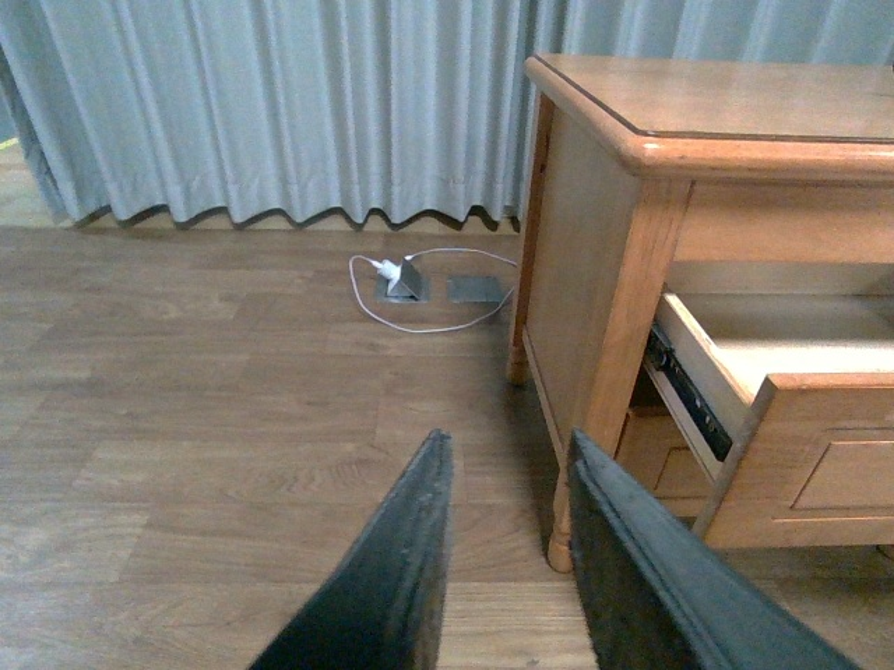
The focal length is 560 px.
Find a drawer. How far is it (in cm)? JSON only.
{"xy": [782, 381], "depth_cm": 29.5}
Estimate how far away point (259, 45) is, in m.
1.248
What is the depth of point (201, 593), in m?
0.636
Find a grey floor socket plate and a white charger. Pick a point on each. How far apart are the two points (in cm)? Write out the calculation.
Grey floor socket plate: at (479, 288), depth ~ 125.8 cm
White charger: at (398, 274), depth ~ 122.3 cm
Gap across the image ~ 18.1 cm
Depth gap = 125.8 - 122.3 = 3.5 cm
Straight-line distance = sqrt(gap across the image**2 + depth gap**2) = sqrt(18.1**2 + 3.5**2) = 18.4 cm
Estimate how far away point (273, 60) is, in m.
1.258
